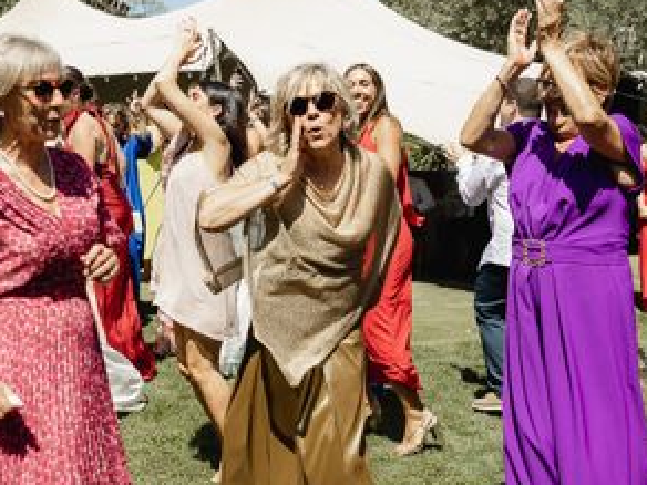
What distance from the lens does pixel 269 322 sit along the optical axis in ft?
12.4

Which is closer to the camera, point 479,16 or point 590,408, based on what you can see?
point 590,408

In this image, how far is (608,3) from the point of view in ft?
132

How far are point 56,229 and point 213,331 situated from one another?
8.17ft

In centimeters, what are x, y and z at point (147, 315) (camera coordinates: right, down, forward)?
(-192, 80, 1016)

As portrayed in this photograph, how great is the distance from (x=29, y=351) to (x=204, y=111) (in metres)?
2.47

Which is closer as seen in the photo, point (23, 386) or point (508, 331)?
point (23, 386)

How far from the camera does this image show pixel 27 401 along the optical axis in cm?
271

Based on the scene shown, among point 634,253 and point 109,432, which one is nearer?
point 109,432

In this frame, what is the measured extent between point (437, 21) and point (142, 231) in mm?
34371

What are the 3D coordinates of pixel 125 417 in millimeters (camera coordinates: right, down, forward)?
(-1406, 1242, 6583)

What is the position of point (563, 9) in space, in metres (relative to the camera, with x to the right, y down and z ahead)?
(0.92, -0.89, 3.67)

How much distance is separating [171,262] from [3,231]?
8.96ft

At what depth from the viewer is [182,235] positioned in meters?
5.49

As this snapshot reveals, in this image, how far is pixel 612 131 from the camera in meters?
3.62

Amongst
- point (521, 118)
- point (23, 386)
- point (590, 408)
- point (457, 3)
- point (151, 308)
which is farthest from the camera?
point (457, 3)

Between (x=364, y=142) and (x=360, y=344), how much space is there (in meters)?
2.10

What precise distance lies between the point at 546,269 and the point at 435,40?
43.0 ft

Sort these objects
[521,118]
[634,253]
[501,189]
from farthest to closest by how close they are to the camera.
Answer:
1. [634,253]
2. [501,189]
3. [521,118]

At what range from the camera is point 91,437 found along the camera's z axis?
2.83 m

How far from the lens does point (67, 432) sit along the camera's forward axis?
2759 millimetres

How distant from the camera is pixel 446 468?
5.64 m

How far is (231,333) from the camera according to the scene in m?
5.29
